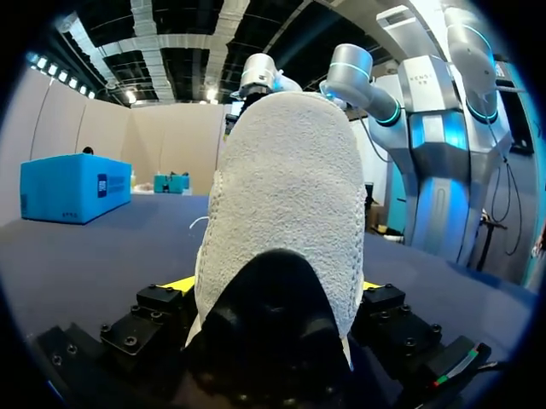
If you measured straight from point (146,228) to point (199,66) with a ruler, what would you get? Taking depth into account, point (146,228) and point (199,66) are 498.5 cm apart.
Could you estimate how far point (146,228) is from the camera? Looking through the camera, point (146,228) is about 27.2 cm away.
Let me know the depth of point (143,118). From the lens, point (143,118) is about 177.6 cm away.
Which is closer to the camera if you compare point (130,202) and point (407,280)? Of point (130,202) and point (407,280), the one in front from the camera's view is point (407,280).
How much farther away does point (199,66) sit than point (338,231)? Subtracting the depth of point (338,231) from that of point (199,66) gives 316.5 cm.
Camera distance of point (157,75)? Measured from the camera, point (157,75) is 304.6 cm away.
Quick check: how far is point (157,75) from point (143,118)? The straight-line distance between point (157,75) and point (143,118) is 293.0 cm.
